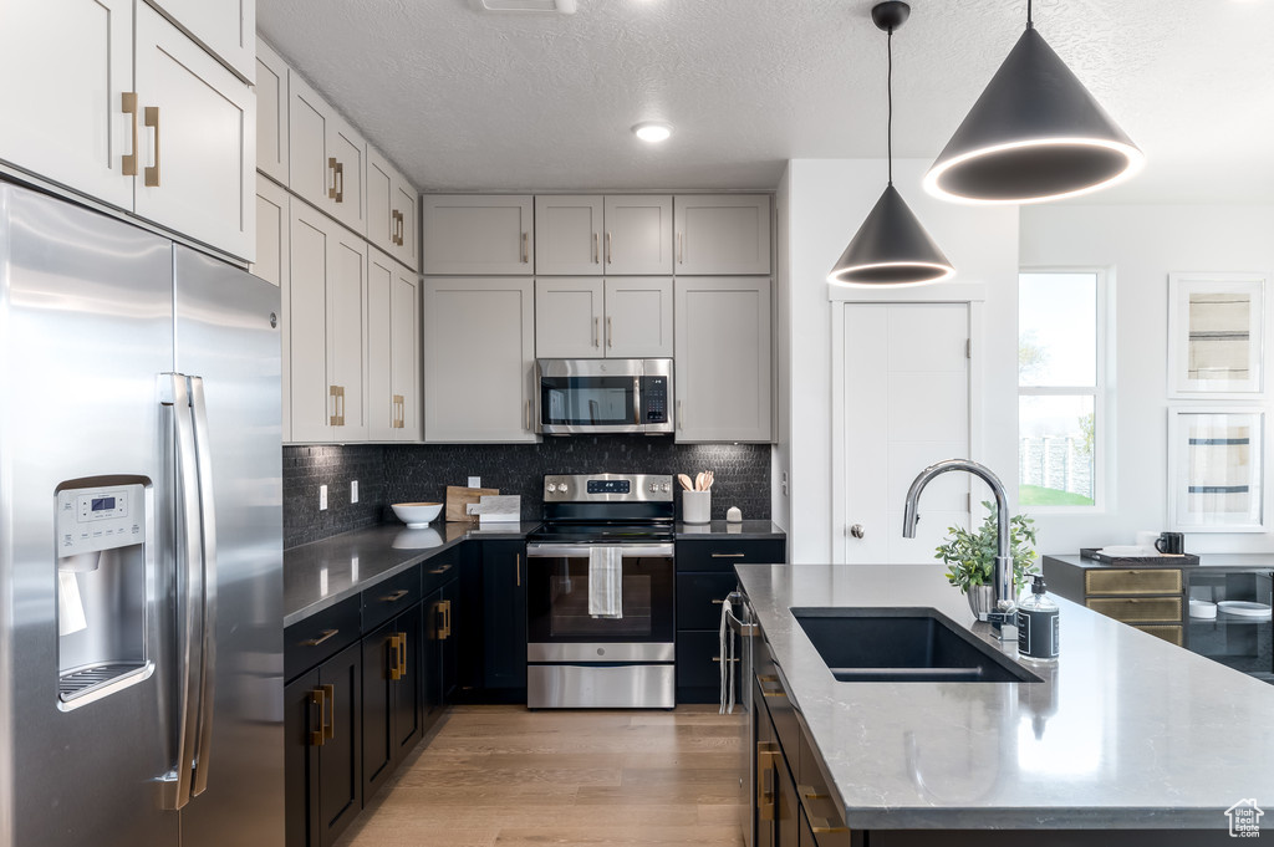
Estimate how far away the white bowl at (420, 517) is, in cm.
407.0
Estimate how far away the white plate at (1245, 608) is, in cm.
393.4
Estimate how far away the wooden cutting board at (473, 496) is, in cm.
430.5
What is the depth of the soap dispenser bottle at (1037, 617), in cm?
156.1
